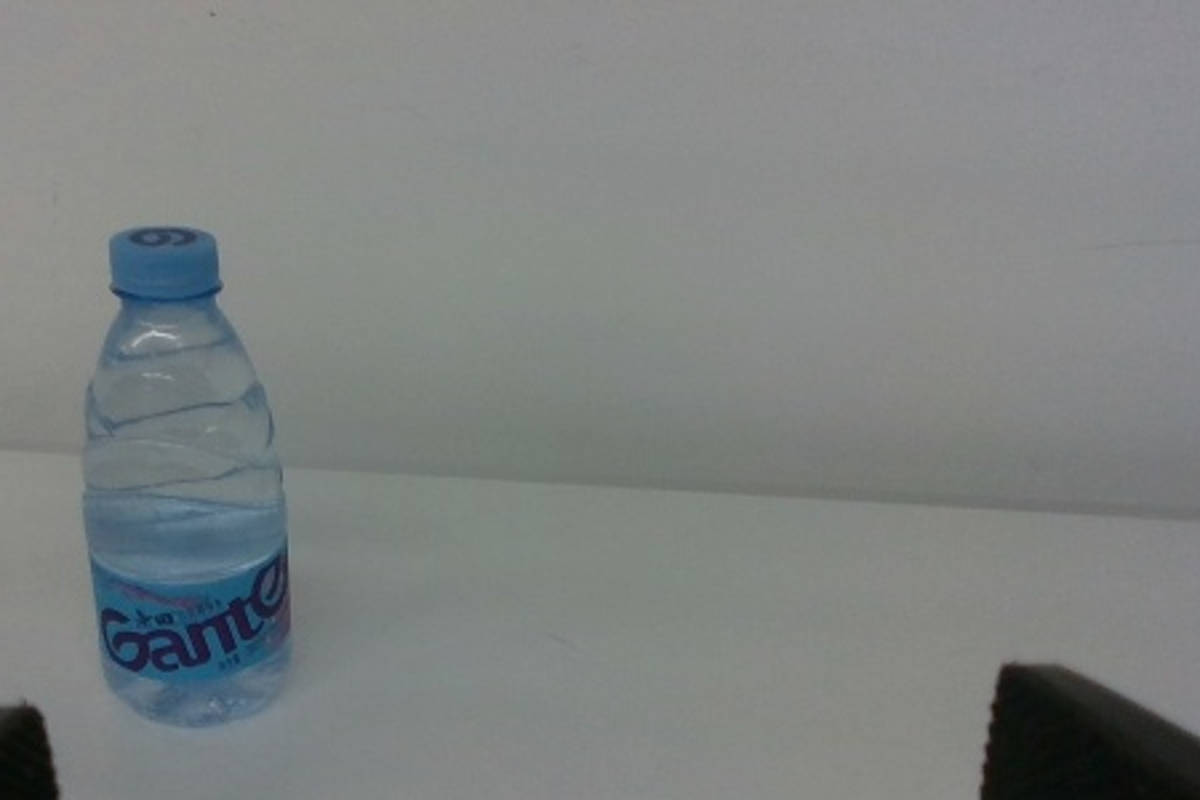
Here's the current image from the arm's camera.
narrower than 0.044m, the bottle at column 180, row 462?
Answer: Nope
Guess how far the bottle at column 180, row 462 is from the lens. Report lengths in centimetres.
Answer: I'd say 38.9cm.
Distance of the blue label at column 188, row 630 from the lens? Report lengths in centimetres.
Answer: 40.8cm.
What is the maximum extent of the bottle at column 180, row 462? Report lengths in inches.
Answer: That's around 6.7in.
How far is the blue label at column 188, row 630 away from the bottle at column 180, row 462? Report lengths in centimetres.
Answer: Roughly 6.0cm in a straight line.
